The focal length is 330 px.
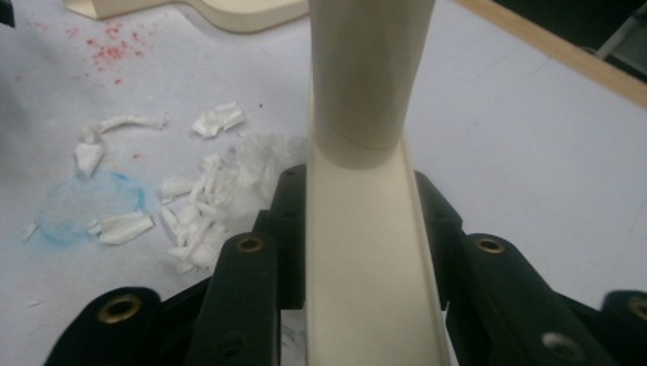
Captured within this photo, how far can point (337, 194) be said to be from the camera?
0.279 ft

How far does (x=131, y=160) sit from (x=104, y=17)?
148 mm

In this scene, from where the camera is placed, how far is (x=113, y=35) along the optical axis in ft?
0.81

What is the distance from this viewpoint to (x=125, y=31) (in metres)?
0.25

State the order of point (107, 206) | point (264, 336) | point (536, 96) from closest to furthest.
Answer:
point (264, 336) → point (107, 206) → point (536, 96)

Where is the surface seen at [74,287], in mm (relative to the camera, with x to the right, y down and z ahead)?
(-112, 47, 148)

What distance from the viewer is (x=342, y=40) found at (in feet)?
0.22

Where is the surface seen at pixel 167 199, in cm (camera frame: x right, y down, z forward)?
(-8.4, 0.9, 17.8)

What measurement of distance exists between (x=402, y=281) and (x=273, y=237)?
0.103 feet

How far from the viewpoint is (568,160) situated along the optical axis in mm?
243

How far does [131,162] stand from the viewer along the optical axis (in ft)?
0.62

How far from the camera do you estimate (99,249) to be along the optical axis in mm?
159

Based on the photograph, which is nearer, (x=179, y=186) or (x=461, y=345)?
(x=461, y=345)

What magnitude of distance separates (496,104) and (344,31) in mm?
246

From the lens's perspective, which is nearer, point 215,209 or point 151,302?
point 151,302

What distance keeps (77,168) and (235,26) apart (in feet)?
0.52

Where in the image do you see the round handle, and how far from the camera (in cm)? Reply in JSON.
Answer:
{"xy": [370, 69], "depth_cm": 7.2}

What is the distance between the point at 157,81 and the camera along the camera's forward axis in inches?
8.97
